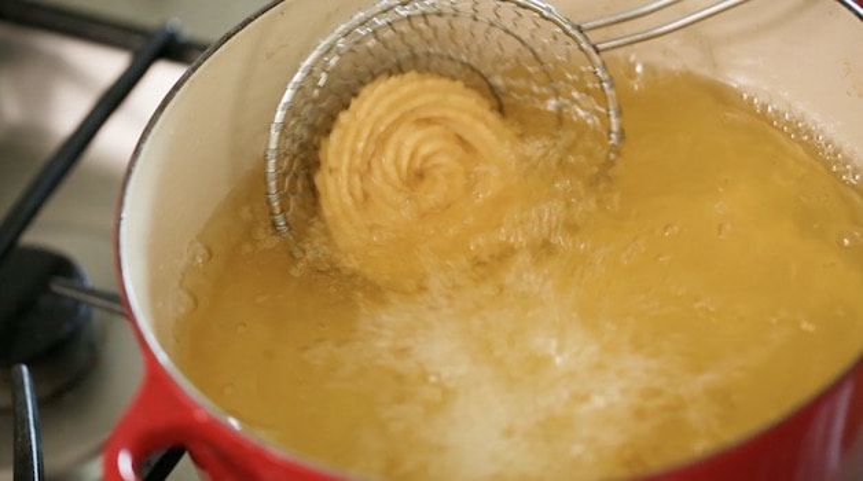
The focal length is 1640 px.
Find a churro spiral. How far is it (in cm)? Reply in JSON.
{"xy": [414, 177], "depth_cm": 54.1}
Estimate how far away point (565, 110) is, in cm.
57.3
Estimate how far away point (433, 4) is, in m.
0.550
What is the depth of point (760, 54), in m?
0.561
